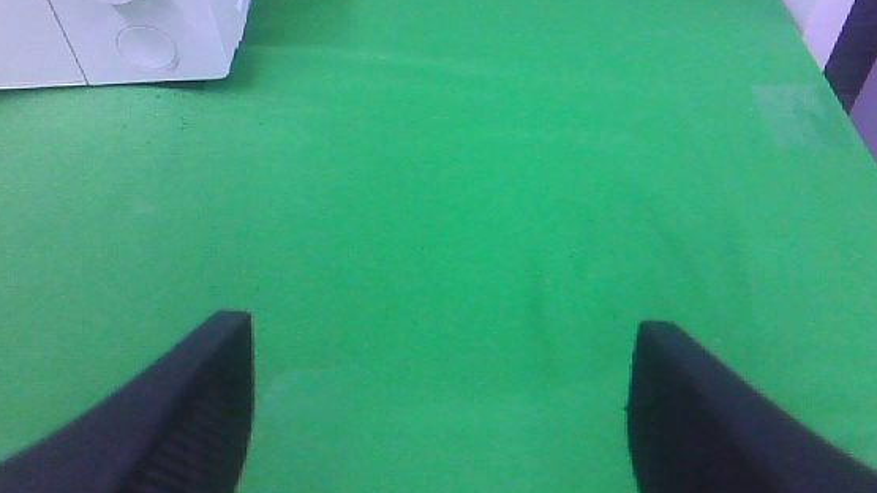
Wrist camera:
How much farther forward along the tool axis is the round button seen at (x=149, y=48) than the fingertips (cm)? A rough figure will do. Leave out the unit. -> 39
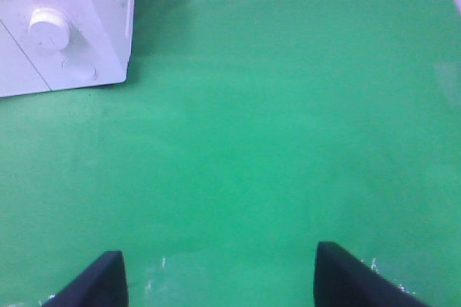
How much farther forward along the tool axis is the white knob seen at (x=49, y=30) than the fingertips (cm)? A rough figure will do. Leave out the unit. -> 29
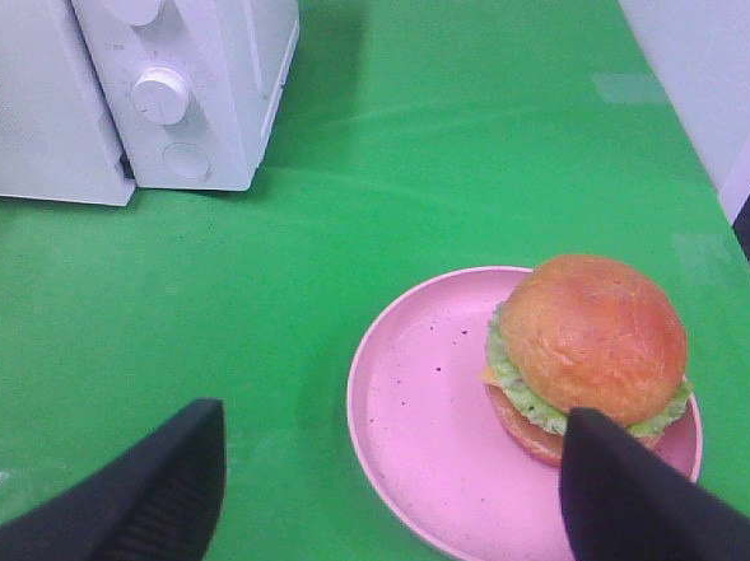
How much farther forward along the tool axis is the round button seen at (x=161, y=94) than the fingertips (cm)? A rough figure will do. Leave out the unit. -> 36
